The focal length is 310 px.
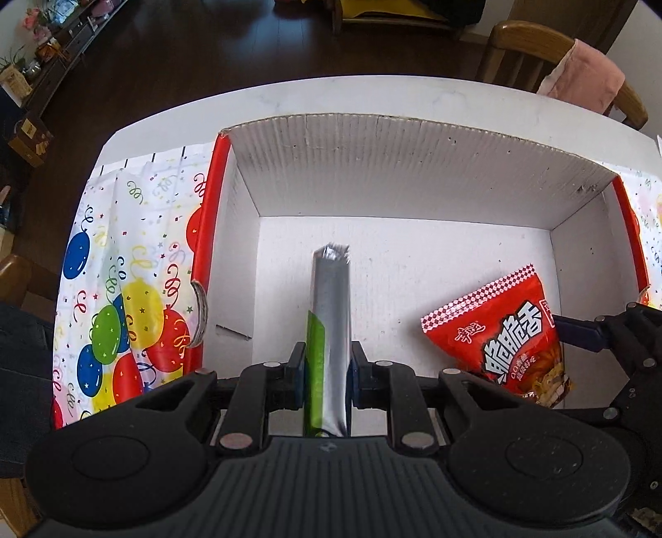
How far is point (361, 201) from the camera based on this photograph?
0.741ft

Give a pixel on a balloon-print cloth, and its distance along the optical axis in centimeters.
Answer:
(124, 265), 22.3 centimeters

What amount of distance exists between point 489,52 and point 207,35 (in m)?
1.900

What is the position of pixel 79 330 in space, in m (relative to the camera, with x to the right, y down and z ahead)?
(-0.240, 0.053, 0.224)

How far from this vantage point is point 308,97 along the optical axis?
11.45 inches

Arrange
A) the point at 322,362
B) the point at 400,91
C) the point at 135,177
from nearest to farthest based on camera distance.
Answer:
1. the point at 322,362
2. the point at 135,177
3. the point at 400,91

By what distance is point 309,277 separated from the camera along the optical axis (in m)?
0.235

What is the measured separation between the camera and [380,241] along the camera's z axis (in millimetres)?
242

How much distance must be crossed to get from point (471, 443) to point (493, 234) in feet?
0.759

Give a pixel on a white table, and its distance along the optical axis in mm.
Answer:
(289, 99), 290 mm

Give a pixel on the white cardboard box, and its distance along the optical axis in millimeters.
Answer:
[413, 178], 196 millimeters

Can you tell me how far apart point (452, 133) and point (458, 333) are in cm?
12.1

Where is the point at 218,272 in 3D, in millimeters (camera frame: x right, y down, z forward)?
(-55, -2, 149)

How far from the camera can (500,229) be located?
9.61 inches

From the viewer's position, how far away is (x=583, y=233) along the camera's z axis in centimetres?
19.3

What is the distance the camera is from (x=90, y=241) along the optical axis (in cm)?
25.0

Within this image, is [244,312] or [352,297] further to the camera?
[352,297]

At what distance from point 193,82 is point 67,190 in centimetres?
87.6

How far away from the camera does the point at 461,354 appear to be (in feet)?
0.579

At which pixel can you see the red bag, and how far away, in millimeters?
[504, 335], 173 millimeters

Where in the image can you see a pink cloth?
(579,74)
